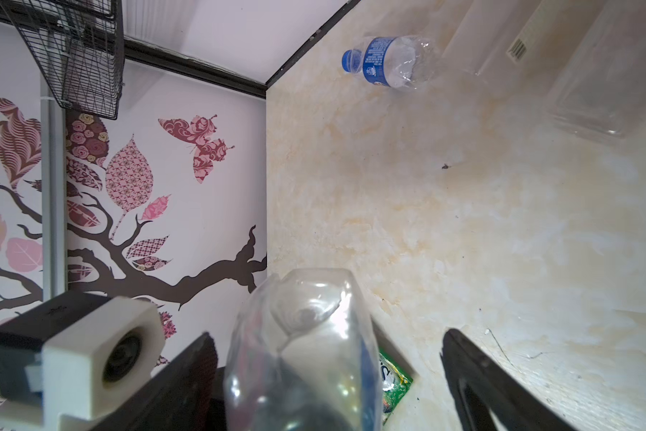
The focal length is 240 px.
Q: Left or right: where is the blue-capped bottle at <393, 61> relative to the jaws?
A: right
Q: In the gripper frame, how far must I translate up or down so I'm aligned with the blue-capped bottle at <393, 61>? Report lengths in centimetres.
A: 10.1 up
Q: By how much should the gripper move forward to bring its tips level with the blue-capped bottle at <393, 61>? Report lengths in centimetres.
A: 28.2
